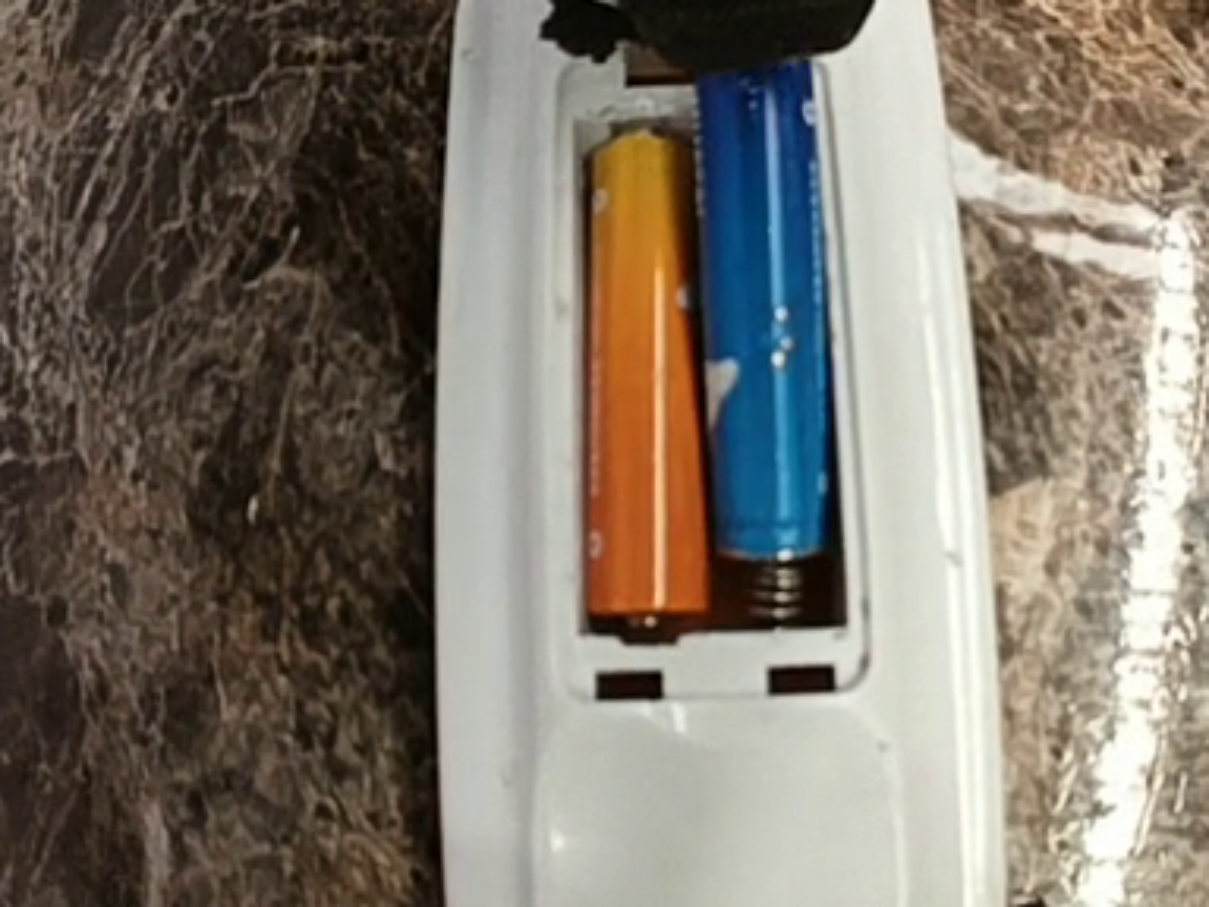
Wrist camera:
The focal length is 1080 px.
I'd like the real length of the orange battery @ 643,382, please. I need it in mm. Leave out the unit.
42
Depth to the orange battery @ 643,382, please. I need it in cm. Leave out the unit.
8.9
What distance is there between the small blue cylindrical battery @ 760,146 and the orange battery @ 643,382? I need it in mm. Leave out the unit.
22
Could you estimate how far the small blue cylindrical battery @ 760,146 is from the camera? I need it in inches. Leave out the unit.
3.5
